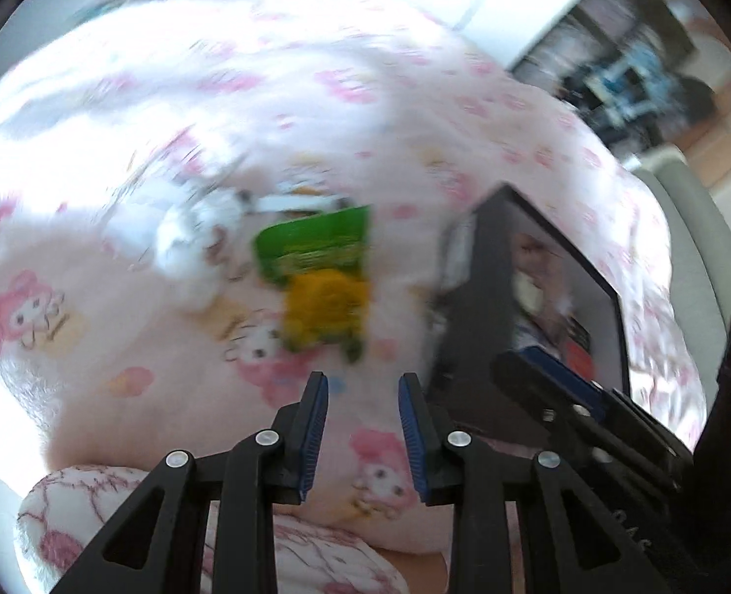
- Guess how far the spot at <486, 366> is from the lens.
- From the viewpoint of this photo, the spot at <486, 366> is 20.3 centimeters away.
- How much is the distance from the spot at <545, 127> to the spot at <344, 425>?
- The 3D distance between the spot at <545, 127> and the spot at <344, 425> comes to 88.6 centimeters.
- Report the point-to-point distance between the spot at <300, 552> and the spot at <170, 320>.
- The spot at <300, 552> and the spot at <170, 320> sit about 19.1 centimeters from each other.
- Distance from camera to the spot at <545, 127>: does it exceed 32 centimeters? True or false?
- True
- Tell me if the spot at <170, 320> is nearer to the camera than 32 centimeters. True or false?
- True
